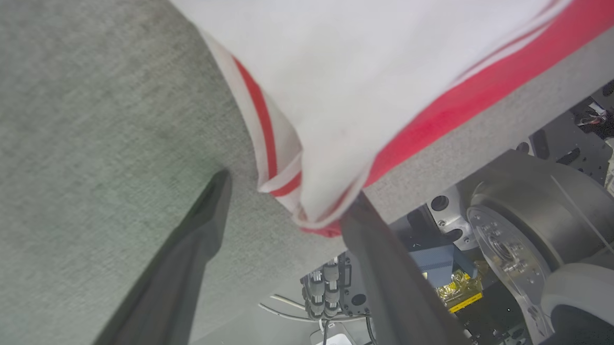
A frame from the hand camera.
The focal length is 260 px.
<question>depth from camera for the spot at column 52, row 28</question>
<answer>0.067 m</answer>
<question>I'm wondering how far the spot at column 100, row 37 is from the spot at column 79, row 180.</question>
<answer>0.053 m</answer>
<question>How far from the camera would you say the spot at column 100, row 37 is?</question>
<answer>0.071 m</answer>
<question>How far does the camera sit from the spot at column 79, row 180?</question>
<answer>0.090 m</answer>
<question>Quick check: how far is the spot at column 274, row 205 from the spot at column 236, row 146?</question>
<answer>0.033 m</answer>
<question>Work out how far the spot at column 274, row 205 is from the camera's viewpoint.</question>
<answer>0.115 m</answer>
